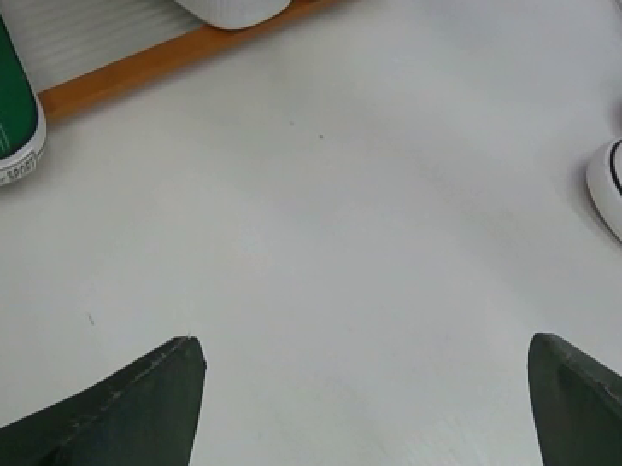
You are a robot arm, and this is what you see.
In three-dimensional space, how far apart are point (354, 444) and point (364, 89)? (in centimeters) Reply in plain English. Close to 27 cm.
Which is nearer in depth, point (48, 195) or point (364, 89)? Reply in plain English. Pretty sure it's point (48, 195).
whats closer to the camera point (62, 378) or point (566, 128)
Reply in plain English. That's point (62, 378).
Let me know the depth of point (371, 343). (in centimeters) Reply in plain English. Point (371, 343) sits about 40 cm away.
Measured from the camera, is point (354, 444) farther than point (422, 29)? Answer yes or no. no
